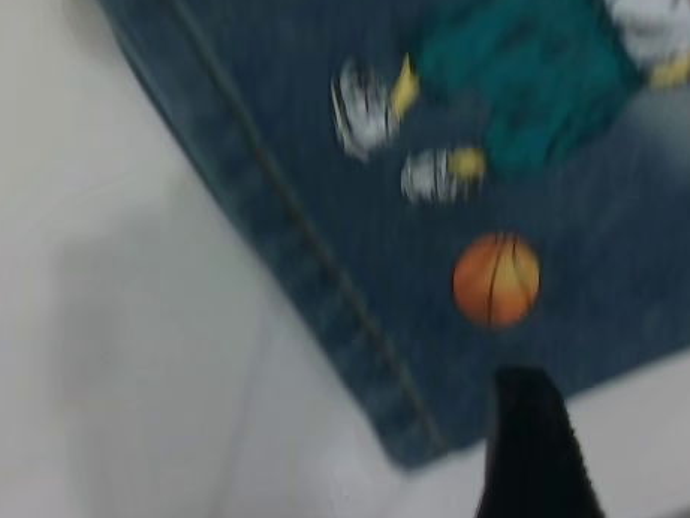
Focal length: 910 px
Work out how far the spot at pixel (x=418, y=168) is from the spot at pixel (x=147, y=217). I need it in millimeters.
Roughly 83 millimeters.
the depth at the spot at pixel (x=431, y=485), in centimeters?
That's 31.4 centimeters.
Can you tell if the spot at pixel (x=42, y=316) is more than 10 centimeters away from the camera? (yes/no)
yes
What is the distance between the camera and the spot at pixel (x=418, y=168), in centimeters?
Roughly 27.3 centimeters from the viewpoint.
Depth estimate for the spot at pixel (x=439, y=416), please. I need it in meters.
Roughly 0.293 meters from the viewpoint.
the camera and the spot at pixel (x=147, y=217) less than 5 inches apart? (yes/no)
no
